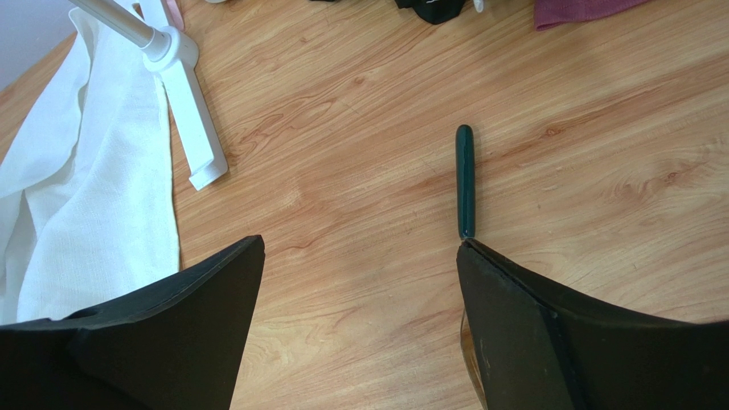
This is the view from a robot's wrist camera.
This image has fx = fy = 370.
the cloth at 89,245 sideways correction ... Left 0.317 metres.
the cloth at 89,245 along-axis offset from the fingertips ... 0.151 metres.
